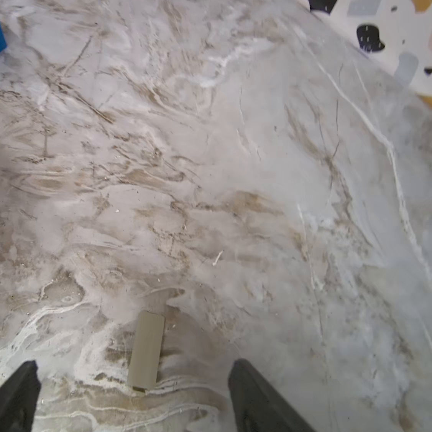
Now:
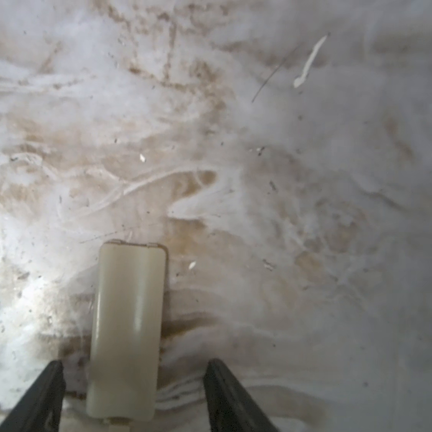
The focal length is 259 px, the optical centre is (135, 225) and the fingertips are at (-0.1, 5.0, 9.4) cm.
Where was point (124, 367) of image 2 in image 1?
[143, 368]
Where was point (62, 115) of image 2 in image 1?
[131, 260]
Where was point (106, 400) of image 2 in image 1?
[134, 382]
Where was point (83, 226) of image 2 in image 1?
[133, 302]
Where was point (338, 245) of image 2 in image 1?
[229, 326]
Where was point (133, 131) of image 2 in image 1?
[156, 270]
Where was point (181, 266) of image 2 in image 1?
[169, 325]
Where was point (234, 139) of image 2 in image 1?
[192, 279]
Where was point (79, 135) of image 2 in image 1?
[137, 268]
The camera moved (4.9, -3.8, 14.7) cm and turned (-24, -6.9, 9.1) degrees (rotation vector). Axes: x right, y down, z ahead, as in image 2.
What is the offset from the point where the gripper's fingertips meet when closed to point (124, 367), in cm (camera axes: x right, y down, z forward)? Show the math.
Match in image 1: (143, 368)
Lens distortion: small
Without the rotation = (143, 368) rotated by (24, 6.9, -9.1) degrees = (184, 244)
Disparity in y = 244 − 367 = -123 px
Pixels from centre = 244 − 225 = 19 px
Depth = (focal length × move down − pixels from centre × move ahead) ÷ disparity = (259 × (-3.8) − 19 × 14.7) ÷ (-123) = (-984.2 − 279.3) ÷ (-123) = -1263.5 ÷ (-123) = 10.3 cm
Right of the camera ≈ -0.4 cm
Down from the camera ≈ 5.3 cm
Offset = (right, down, depth) − fingertips = (-0.4, 5.3, 10.3) − (-0.1, 5.0, 9.4) = (-0.3, 0.3, 0.9) cm
Would closing now pinch that exact spot? maybe
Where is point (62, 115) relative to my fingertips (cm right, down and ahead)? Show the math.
Match in image 1: (131, 260)
Lens distortion: small
Without the rotation = (131, 260) rotated by (24, 6.9, -9.1) degrees = (160, 147)
Disparity in x = 160 − 62 = 98 px
Pixels from centre = 160 − 135 = 25 px
Depth = (focal length × move right − pixels from centre × move ahead) ÷ disparity = (259 × 4.9 − 25 × 14.7) ÷ 98 = (1269.1 − 367.5) ÷ 98 = 901.6 ÷ 98 = 9.2 cm
Right of the camera ≈ -2.6 cm
Down from the camera ≈ -3.7 cm
Offset = (right, down, depth) − fingertips = (-2.6, -3.7, 9.2) − (-0.1, 5.0, 9.4) = (-2.5, -8.7, -0.2) cm
Would closing now pinch that exact spot? no
